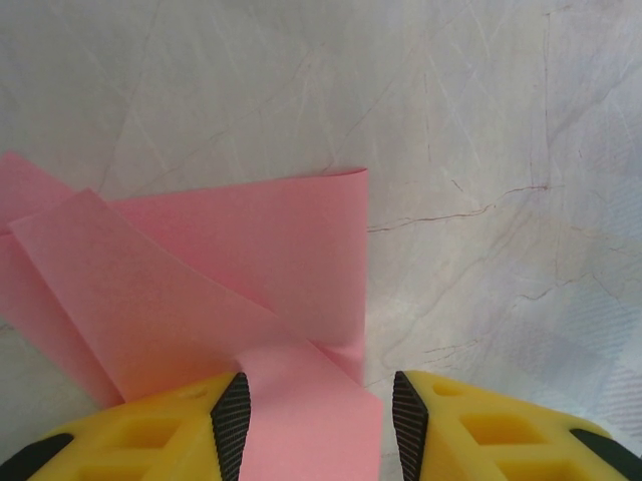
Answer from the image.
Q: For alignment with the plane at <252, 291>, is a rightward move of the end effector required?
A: no
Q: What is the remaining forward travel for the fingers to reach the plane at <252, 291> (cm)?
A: approx. 0.5 cm
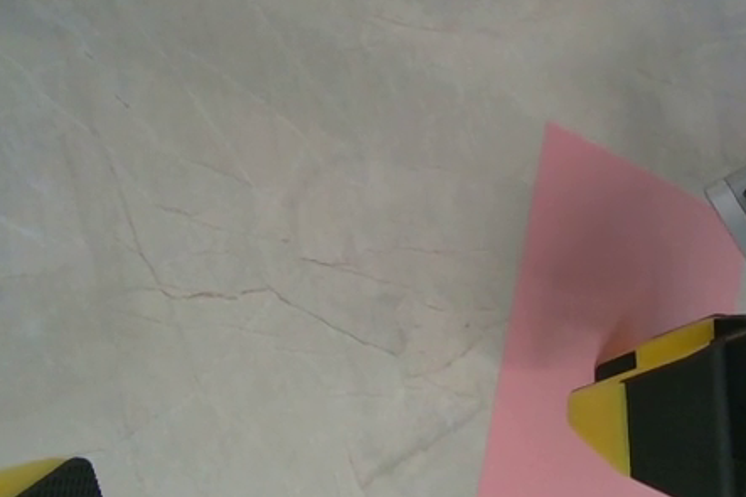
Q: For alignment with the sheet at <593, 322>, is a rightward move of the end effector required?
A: yes
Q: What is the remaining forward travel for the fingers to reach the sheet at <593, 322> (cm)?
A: approx. 21.1 cm
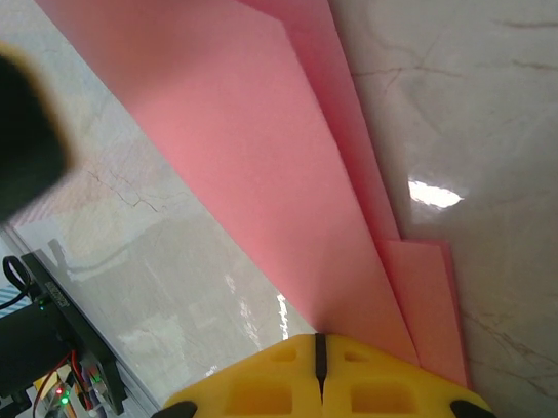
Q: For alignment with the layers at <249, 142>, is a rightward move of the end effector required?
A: no
